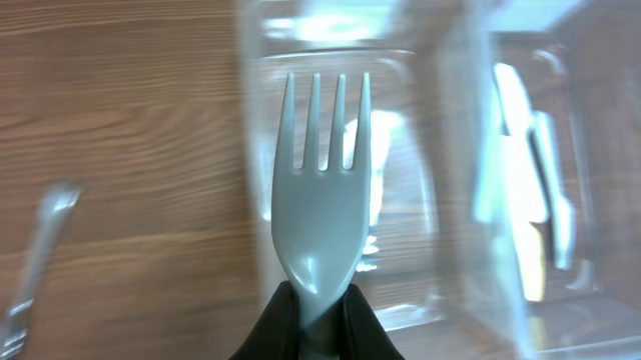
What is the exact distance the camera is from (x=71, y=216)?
0.970ft

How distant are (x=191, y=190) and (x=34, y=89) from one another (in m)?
0.172

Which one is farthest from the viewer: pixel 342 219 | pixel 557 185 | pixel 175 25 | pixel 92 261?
pixel 557 185

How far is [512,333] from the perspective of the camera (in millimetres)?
345

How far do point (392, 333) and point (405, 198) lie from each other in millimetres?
138

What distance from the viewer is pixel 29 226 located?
29.0 centimetres

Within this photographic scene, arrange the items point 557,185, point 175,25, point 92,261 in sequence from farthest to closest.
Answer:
1. point 557,185
2. point 175,25
3. point 92,261

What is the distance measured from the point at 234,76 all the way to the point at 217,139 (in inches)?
2.63

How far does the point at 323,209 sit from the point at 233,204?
0.797 ft

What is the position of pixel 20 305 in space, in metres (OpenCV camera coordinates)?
(-0.264, 0.110, 0.284)

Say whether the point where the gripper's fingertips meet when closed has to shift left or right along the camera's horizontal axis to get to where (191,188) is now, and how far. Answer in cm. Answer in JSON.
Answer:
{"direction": "left", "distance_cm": 12.4}

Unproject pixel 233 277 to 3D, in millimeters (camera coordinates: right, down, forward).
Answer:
(-84, 93, 311)

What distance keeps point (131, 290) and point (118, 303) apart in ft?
0.052

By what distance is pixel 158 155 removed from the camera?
311mm

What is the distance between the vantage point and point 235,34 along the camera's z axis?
1.086 ft

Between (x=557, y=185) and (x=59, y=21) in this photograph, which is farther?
(x=557, y=185)

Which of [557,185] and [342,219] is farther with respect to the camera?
[557,185]

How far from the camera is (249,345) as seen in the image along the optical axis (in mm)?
60

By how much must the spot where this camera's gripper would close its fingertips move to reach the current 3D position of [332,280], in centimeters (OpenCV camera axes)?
(0.4, -0.7, -0.8)

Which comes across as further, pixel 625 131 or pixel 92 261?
pixel 625 131

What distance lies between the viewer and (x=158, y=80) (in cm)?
31.7

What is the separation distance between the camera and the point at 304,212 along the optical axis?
0.090 meters

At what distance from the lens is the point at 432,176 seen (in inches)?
13.66

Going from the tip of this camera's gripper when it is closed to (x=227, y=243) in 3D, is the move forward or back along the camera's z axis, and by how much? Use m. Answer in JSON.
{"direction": "forward", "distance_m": 0.218}

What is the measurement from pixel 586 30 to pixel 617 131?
12.8cm

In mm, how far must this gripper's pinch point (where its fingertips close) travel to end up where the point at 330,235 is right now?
20

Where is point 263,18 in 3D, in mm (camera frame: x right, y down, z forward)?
(-60, -169, 336)
